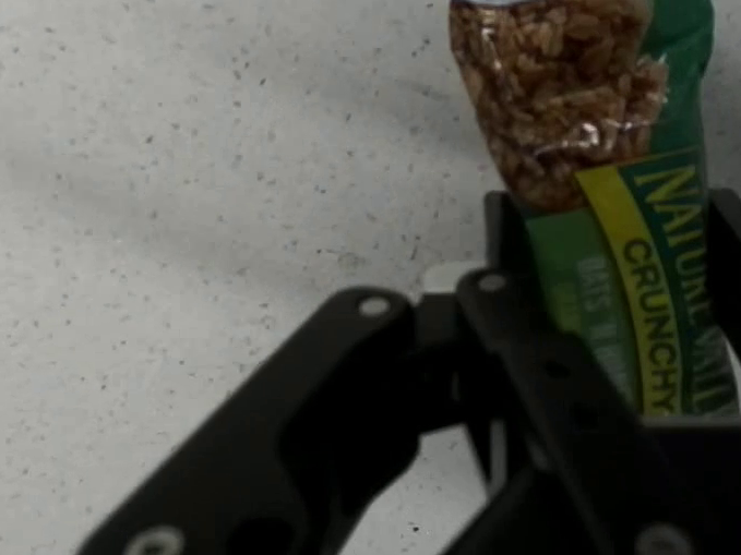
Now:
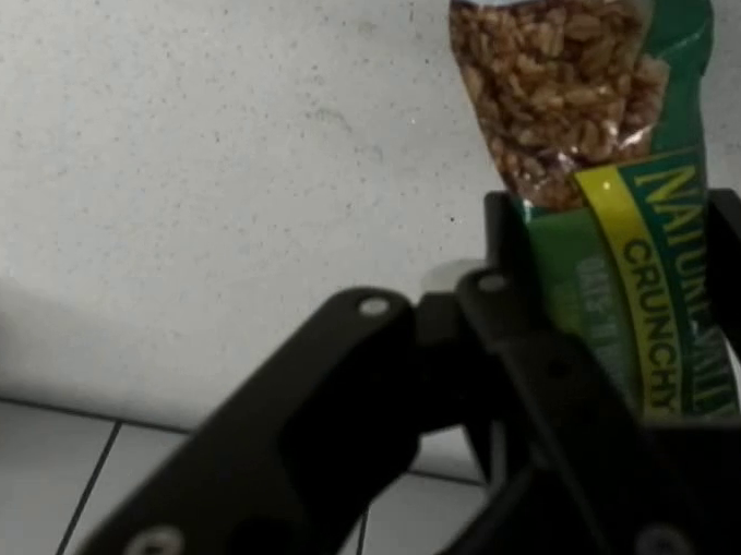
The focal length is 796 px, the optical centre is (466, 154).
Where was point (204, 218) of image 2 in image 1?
[59, 491]
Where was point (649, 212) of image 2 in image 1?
moved
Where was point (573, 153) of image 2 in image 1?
moved
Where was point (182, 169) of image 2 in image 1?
[42, 421]
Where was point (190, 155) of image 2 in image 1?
[58, 402]
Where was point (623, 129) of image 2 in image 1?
moved
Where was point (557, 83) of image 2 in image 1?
moved
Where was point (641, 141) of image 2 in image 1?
moved
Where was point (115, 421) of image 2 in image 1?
out of view
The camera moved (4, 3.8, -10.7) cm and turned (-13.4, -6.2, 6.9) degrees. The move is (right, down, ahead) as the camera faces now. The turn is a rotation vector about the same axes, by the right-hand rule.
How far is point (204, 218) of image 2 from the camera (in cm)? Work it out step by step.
Same point in image 1: (59, 491)
Lens distortion: small
With the camera's turn undone = (59, 491) rotated by (13.4, 6.2, -6.9) degrees = (214, 314)
Parallax in y = 314 - 218 = 96 px
Pixels from centre = 314 - 154 = 160 px
Depth = (focal length × move down - pixels from centre × move ahead) / parallax = (796 × 3.8 - 160 × (-10.7)) / 96 = (3024.8 - (-1712)) / 96 = 4736.8 / 96 = 49.3 cm
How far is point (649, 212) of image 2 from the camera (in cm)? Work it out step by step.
Same point in image 1: it moved, so can't triangulate
Estimated depth ≈ 15.0 cm
